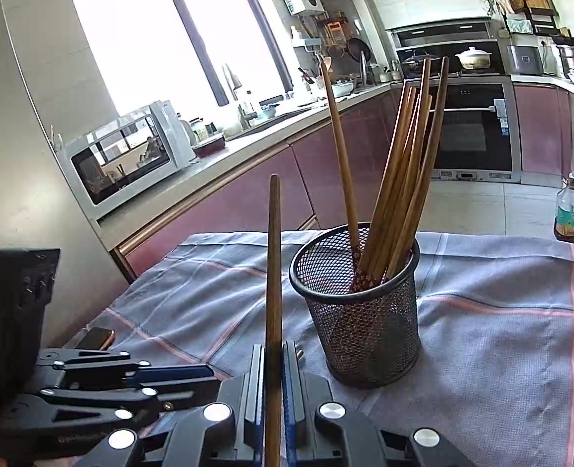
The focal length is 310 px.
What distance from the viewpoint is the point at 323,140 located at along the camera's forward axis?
1.304 metres

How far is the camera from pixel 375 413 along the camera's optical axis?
183 mm

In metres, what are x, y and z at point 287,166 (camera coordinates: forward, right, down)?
(1.106, 0.003, -0.245)

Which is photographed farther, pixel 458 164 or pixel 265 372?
pixel 458 164

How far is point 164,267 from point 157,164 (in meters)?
0.499

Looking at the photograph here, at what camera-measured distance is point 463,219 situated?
1.635 metres

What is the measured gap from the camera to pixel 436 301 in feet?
0.837

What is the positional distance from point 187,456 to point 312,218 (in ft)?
3.921

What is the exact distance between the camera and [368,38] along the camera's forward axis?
89.28 inches

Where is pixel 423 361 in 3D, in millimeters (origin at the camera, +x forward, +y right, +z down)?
(212, 111, 98)

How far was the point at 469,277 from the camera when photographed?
262mm

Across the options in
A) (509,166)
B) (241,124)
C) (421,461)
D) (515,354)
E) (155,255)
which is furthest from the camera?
(509,166)

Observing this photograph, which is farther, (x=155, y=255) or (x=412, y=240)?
(x=155, y=255)

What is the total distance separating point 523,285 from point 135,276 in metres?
0.739

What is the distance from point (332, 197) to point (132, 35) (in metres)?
1.365

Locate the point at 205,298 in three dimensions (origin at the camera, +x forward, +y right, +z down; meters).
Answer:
(0.388, -0.107, 0.084)

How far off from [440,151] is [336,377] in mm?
2291

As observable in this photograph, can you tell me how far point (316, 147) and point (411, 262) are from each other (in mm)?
1154

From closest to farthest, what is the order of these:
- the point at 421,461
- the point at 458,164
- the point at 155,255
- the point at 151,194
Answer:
the point at 421,461
the point at 155,255
the point at 151,194
the point at 458,164

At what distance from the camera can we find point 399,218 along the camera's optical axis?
0.199 m

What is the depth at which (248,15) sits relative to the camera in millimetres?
1907

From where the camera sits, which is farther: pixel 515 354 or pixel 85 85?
pixel 85 85

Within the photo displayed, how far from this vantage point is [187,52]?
152.2 centimetres
